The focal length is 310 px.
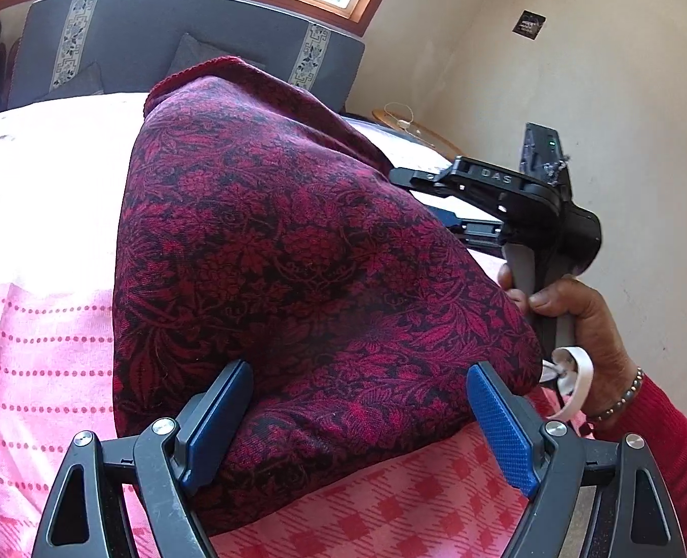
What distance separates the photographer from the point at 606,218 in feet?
3.559

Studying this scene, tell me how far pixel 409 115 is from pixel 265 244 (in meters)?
2.012

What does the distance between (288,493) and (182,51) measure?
1.246 metres

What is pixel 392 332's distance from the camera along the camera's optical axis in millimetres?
139

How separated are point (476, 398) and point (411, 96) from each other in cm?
203.3

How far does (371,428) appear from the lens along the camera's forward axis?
0.109m

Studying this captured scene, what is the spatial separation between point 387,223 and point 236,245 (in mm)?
74

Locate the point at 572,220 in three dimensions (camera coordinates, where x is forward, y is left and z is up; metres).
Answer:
(0.171, -0.158, 0.041)

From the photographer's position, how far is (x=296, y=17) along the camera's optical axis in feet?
3.099

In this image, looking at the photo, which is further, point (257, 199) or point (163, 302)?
point (257, 199)

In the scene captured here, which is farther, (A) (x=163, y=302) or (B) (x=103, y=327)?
(B) (x=103, y=327)

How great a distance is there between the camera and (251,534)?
95 millimetres

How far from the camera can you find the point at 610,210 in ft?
3.472

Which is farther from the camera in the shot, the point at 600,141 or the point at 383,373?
the point at 600,141

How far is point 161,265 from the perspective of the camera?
0.101 metres

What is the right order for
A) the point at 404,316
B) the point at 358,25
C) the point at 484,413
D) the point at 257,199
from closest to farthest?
the point at 484,413 → the point at 257,199 → the point at 404,316 → the point at 358,25

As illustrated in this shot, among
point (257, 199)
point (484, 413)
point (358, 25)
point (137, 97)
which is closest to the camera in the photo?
point (484, 413)

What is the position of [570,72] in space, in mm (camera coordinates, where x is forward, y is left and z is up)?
(1038, -1185, 1105)

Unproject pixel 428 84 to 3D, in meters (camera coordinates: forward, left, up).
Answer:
(1.684, -0.541, 1.270)

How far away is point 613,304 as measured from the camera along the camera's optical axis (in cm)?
110.5

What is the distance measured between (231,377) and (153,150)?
0.376 ft

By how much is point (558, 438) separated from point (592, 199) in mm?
1629

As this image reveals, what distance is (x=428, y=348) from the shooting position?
0.137m
